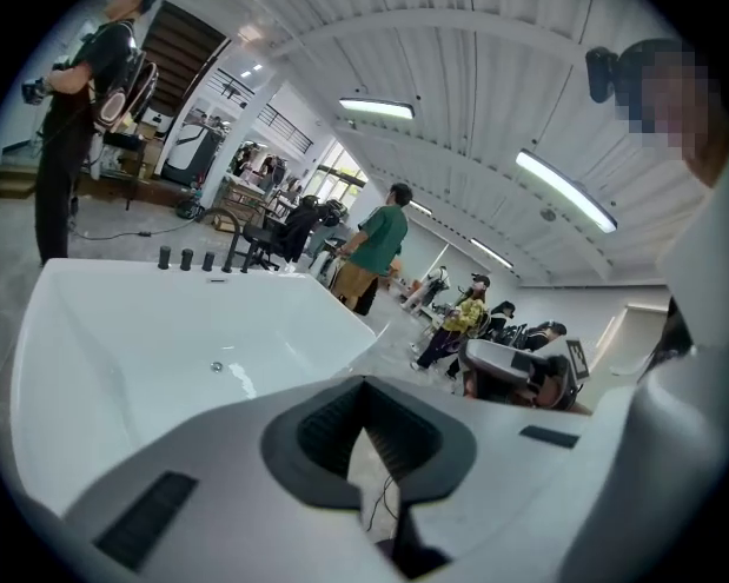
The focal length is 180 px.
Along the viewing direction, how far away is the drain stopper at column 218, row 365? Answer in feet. 2.4 ft
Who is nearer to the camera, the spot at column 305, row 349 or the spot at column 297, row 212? The spot at column 305, row 349
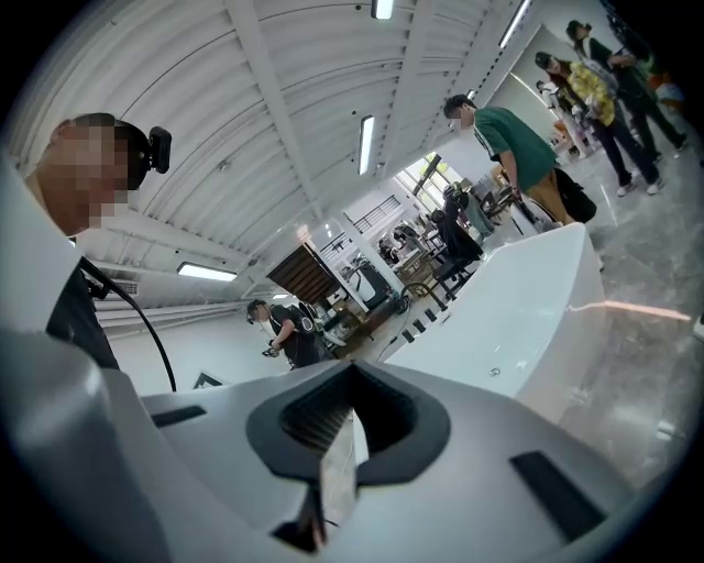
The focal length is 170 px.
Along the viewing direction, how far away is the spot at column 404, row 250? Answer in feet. 14.9 ft
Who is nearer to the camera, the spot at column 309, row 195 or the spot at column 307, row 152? The spot at column 307, row 152
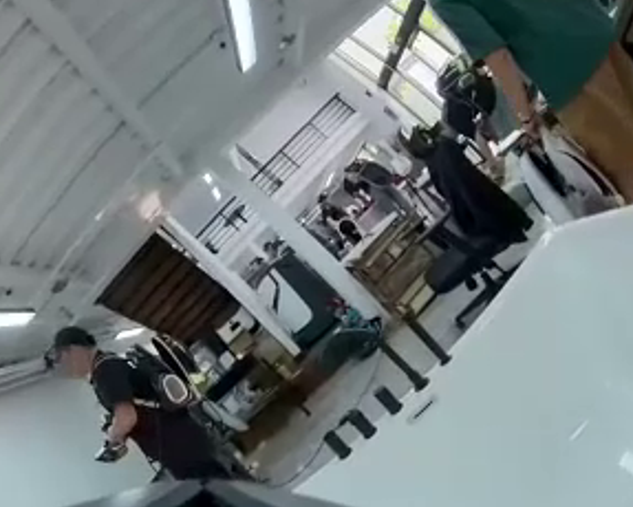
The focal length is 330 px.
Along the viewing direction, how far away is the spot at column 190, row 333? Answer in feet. 14.7 ft
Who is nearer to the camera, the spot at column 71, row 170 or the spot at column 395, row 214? The spot at column 71, row 170
